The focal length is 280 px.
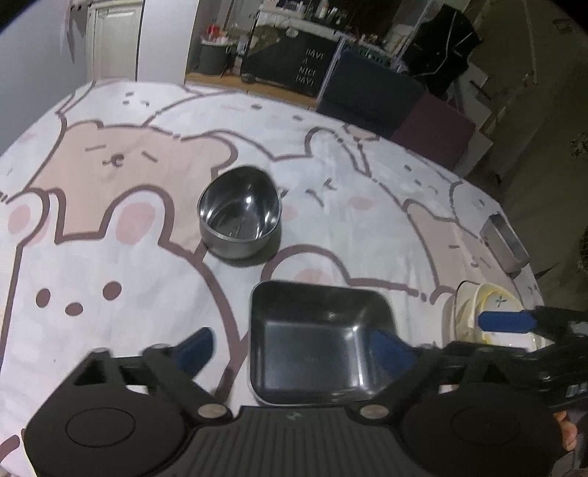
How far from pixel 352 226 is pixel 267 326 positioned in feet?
0.628

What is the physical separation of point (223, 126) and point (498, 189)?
3219mm

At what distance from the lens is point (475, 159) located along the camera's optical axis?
6.530ft

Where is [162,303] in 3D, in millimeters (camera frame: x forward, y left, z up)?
(234, 121, -32)

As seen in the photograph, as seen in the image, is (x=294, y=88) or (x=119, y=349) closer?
(x=119, y=349)

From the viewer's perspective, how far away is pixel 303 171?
0.402 meters

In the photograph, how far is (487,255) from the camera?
1.535ft

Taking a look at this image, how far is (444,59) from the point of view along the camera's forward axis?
1274 mm

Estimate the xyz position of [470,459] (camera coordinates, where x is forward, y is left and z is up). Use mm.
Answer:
(37, -36, -39)

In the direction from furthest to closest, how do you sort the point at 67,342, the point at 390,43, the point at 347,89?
the point at 390,43
the point at 347,89
the point at 67,342

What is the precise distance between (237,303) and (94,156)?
31.0 cm

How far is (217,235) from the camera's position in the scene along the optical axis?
9.62 inches

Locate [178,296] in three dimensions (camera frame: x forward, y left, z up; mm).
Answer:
(243, 108, -27)

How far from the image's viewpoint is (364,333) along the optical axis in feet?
0.885

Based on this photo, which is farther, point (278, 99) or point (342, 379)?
point (278, 99)

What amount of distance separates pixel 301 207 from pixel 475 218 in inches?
17.84

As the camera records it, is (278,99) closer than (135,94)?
No

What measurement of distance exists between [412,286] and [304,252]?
0.156 metres

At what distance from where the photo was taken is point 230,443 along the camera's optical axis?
0.160 feet

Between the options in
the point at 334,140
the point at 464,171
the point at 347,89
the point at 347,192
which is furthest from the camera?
the point at 464,171

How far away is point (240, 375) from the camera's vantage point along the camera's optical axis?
8.76 inches

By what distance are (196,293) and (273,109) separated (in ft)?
1.414

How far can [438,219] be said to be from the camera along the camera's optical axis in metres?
0.464
